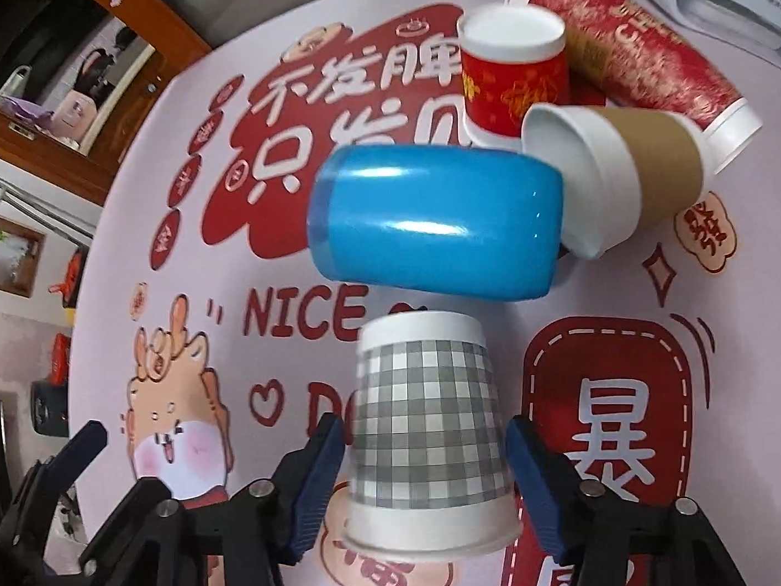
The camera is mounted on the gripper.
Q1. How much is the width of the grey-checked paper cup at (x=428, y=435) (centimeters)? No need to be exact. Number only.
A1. 5

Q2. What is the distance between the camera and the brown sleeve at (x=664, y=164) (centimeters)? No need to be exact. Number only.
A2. 10

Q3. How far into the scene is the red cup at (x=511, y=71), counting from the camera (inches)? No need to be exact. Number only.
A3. 5

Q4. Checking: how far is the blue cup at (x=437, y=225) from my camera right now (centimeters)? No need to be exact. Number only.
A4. 12

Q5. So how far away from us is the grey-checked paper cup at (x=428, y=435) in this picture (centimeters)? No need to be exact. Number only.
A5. 11

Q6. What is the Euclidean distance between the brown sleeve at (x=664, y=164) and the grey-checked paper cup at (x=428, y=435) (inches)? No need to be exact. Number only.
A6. 6

